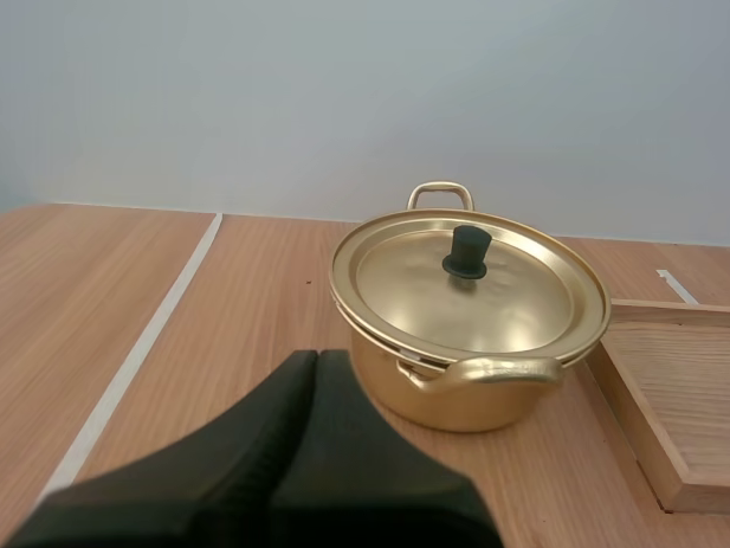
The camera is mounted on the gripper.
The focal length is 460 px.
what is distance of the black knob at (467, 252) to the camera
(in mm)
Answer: 277 millimeters.
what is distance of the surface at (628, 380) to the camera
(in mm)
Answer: 289 millimeters.
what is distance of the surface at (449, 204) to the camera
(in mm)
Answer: 489 millimeters.
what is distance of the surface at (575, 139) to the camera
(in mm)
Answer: 450 millimeters.
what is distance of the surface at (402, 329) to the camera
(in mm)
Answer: 251 millimeters.
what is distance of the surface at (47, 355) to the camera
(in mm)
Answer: 314 millimeters.
